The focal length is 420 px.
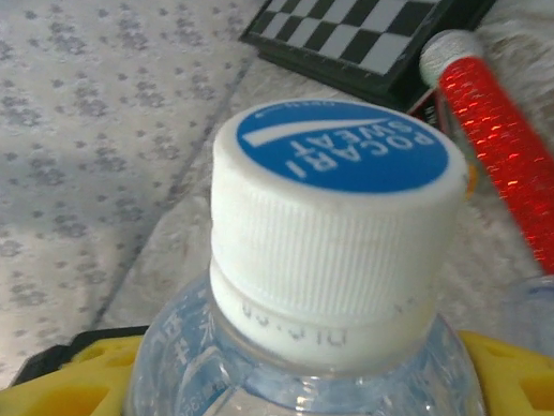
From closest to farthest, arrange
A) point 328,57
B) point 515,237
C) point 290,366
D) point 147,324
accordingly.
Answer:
1. point 290,366
2. point 515,237
3. point 328,57
4. point 147,324

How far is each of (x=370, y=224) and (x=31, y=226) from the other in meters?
0.666

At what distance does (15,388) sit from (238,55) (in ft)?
2.311

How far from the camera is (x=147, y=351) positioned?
0.249ft

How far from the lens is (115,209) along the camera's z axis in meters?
0.671

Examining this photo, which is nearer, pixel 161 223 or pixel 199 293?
pixel 199 293

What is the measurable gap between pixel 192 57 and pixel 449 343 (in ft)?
2.215

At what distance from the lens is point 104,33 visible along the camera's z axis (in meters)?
0.596

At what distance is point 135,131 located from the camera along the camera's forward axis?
65.6 cm

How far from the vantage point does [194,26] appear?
2.166 feet

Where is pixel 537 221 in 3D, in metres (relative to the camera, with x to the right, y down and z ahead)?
(0.154, 0.008, 0.237)

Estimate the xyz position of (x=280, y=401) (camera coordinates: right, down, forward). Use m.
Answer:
(0.001, 0.028, 0.060)

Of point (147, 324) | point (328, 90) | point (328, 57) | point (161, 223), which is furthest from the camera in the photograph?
point (161, 223)

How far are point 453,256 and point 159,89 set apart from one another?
1.717 feet

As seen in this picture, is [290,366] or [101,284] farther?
[101,284]

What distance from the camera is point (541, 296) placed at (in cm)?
20.8

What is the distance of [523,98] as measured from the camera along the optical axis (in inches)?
12.32

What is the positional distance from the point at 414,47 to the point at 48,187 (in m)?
0.521

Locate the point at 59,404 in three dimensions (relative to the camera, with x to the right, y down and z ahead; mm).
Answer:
(-37, 34, 74)

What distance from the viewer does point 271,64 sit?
62.2 cm

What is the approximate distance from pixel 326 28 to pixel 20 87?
15.83 inches

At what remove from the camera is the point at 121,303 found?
633 millimetres

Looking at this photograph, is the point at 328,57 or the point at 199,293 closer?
the point at 199,293
